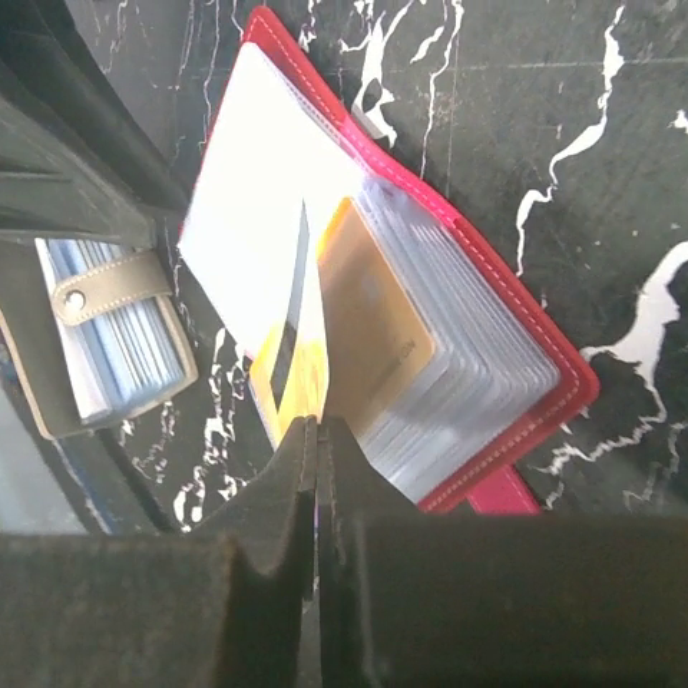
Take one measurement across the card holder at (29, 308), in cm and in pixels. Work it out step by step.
Actual size ≈ 7.9 cm
Opposite edges: (8, 344), (168, 278)
Apparent size = √((168 − 8)² + (344 − 278)²) = 173 px
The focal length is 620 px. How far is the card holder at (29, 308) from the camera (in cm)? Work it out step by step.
Depth = focal length × actual size ÷ apparent size = 620 × 7.9 ÷ 173 = 28.3 cm
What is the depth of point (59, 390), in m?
0.294
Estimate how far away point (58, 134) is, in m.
0.212
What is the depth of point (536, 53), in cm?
14.1
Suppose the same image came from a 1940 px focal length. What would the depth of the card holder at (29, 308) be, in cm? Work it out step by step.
Depth = focal length × actual size ÷ apparent size = 1940 × 7.9 ÷ 173 = 88.6 cm
